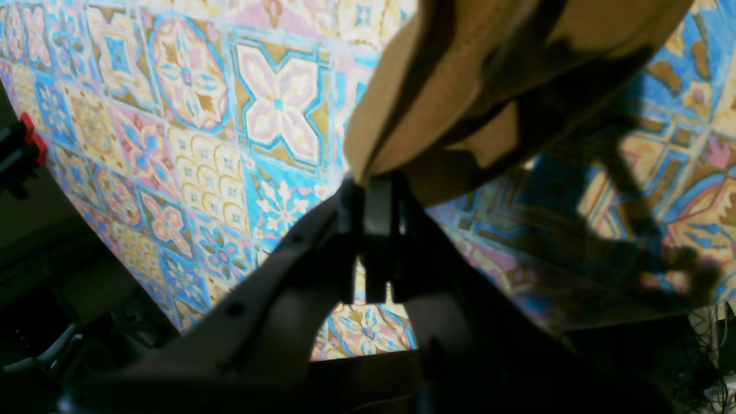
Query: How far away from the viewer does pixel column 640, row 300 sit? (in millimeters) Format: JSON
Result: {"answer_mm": 166}
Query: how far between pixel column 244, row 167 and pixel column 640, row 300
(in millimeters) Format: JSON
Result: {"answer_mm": 285}
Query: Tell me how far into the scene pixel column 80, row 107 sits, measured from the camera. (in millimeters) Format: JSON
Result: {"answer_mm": 347}
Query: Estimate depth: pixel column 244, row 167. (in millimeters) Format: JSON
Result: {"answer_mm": 265}
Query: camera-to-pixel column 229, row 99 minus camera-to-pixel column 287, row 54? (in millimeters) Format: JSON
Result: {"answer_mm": 40}
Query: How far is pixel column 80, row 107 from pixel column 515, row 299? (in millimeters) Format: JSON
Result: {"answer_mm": 480}
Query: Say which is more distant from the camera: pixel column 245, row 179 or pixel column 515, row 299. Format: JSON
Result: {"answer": "pixel column 245, row 179"}
